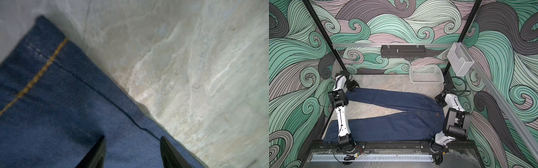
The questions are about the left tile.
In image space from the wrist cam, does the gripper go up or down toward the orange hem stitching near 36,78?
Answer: Up
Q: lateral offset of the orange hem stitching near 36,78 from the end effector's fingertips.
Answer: 5.9 cm left
